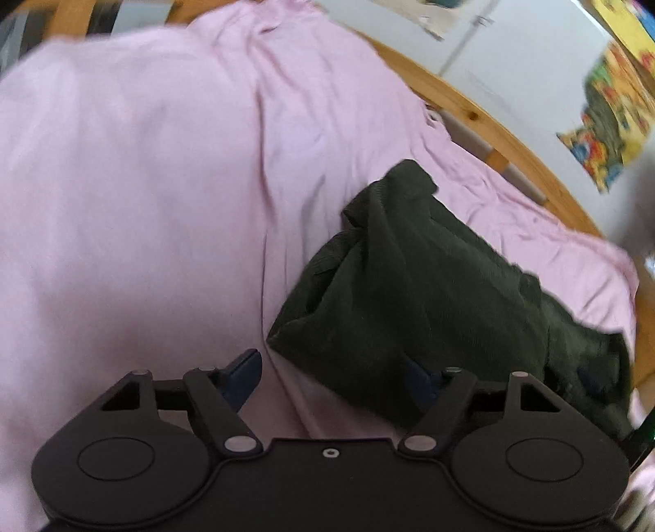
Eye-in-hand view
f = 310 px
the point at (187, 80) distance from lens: 7.3 inches
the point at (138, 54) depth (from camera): 6.7 inches
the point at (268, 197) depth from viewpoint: 8.6 inches
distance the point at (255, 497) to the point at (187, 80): 10.5 inches
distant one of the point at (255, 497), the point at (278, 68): The point at (278, 68)
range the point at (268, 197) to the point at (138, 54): 7.5 inches
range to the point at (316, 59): 12.8 inches
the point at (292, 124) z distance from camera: 10.1 inches
